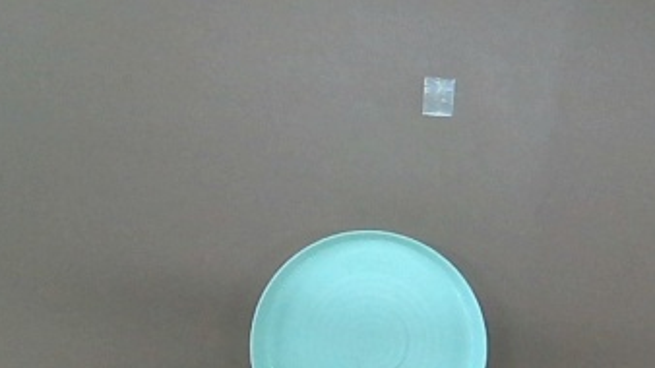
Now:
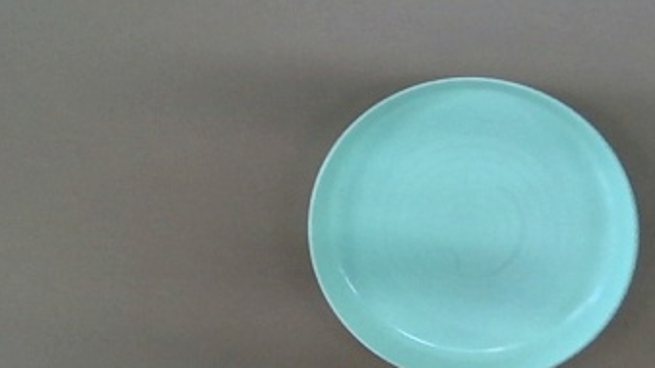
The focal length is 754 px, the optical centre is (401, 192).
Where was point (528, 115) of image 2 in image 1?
[413, 260]
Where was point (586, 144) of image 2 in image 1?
[453, 282]
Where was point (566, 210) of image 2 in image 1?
[439, 329]
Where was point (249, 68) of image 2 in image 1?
[218, 216]
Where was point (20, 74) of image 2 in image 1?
[44, 210]
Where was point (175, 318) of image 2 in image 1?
out of view
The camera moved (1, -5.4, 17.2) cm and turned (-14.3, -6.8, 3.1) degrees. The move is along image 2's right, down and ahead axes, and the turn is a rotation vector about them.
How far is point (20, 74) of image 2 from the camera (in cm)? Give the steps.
Match in image 1: (44, 210)
Lens distortion: small
Corrected for the turn = (44, 210) rotated by (14.3, 6.8, -3.1) degrees = (138, 39)
Parallax in x = 138 - 20 = 118 px
Pixels from centre = 138 - 401 = -263 px
Depth = (focal length * move right - pixels from centre * move ahead) / parallax = (754 * 1 - (-263) * 17.2) / 118 = (754 - (-4523.6)) / 118 = 5277.6 / 118 = 44.7 cm
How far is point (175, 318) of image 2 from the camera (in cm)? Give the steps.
Match in image 1: out of view, so can't triangulate
Estimated depth: about 47.9 cm
